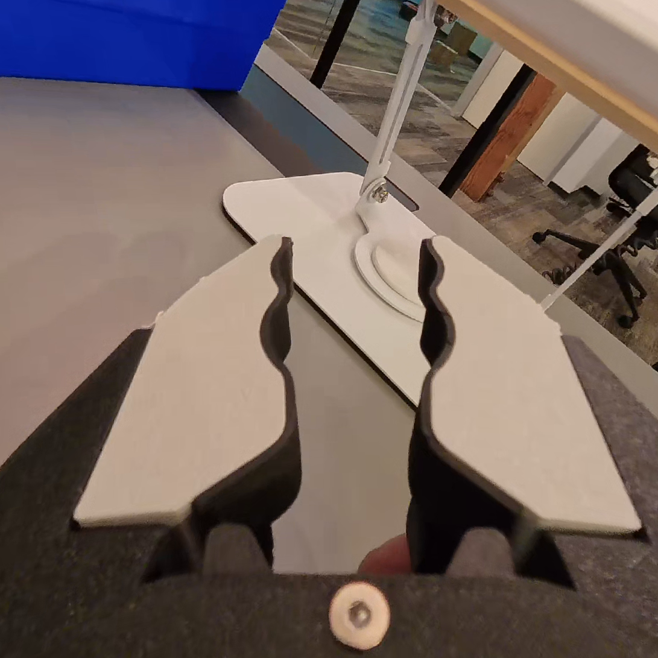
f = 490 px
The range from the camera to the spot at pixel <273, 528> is 18 cm.
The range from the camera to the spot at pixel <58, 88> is 30 cm.
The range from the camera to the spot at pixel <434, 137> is 315 cm.
